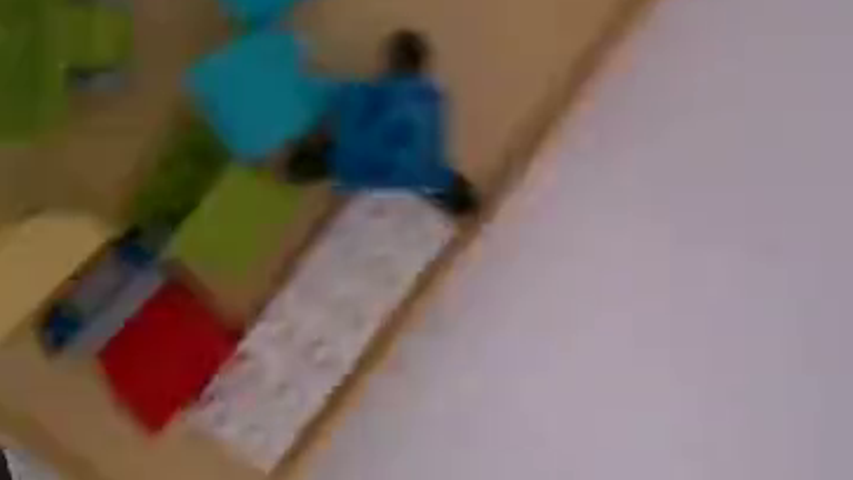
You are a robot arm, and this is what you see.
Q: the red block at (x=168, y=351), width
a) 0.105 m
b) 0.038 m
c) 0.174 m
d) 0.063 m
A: b) 0.038 m
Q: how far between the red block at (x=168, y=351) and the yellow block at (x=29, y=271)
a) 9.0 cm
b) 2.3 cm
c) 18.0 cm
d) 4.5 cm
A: d) 4.5 cm
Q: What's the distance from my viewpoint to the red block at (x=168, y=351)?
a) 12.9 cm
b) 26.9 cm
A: b) 26.9 cm
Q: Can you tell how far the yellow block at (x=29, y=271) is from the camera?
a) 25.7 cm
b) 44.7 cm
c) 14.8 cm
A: a) 25.7 cm
